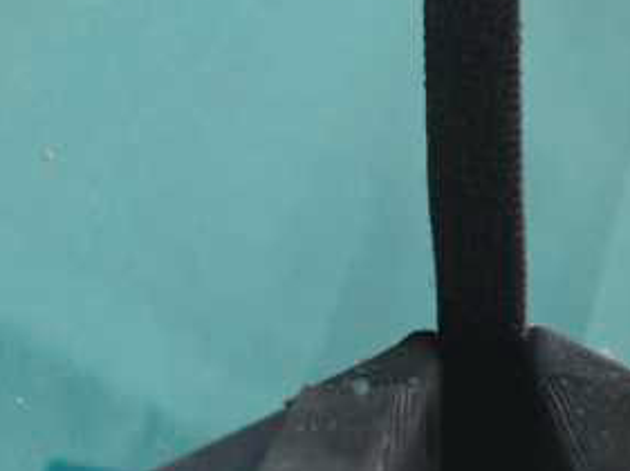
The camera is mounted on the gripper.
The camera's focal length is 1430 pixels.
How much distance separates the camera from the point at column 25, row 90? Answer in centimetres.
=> about 40.5cm
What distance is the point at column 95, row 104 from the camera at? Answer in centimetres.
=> about 41.5cm
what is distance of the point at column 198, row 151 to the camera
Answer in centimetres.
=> about 42.4cm
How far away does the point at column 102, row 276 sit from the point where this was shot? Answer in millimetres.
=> about 383mm
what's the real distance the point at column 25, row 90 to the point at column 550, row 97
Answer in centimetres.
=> about 20.3cm
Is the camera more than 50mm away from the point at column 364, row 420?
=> yes
